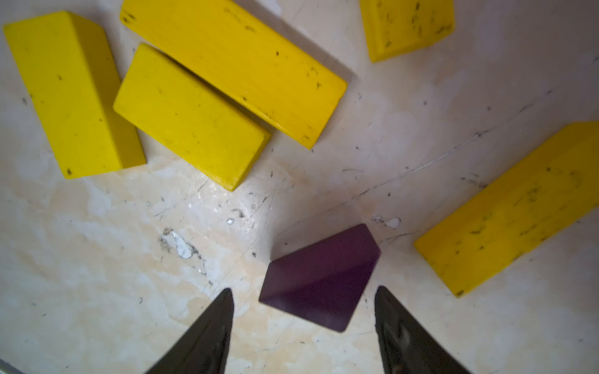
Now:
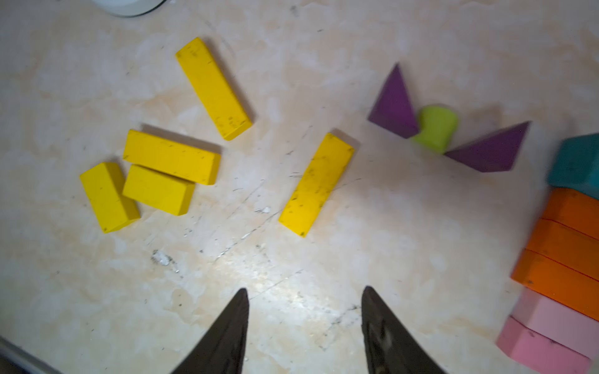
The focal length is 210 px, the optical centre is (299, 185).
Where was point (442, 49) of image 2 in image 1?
out of view
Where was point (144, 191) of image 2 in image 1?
[166, 117]
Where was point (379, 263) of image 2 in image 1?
[528, 349]
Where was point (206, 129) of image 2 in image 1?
[327, 13]
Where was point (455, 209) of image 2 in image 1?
out of view
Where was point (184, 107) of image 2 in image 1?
out of view
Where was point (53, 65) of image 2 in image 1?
out of view
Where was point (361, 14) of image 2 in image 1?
out of view
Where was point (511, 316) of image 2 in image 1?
out of view
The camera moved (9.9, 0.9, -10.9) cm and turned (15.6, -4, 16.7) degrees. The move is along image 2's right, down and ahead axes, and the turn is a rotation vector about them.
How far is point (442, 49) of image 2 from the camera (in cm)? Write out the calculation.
Match in image 1: out of view, so can't triangulate
Depth ≈ 20.5 cm
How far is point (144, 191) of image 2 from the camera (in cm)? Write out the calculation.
Match in image 1: (166, 117)
Lens distortion: small
Without the rotation = (166, 117) rotated by (-15.6, 4, -16.7) degrees = (184, 213)
Parallax in x = 184 - 144 = 40 px
Pixels from centre = 184 - 299 = -115 px
Depth = (focal length × move right - pixels from centre × move ahead) / parallax = (210 × 9.9 - (-115) × (-10.9)) / 40 = (2079 - 1253.5) / 40 = 825.5 / 40 = 20.6 cm
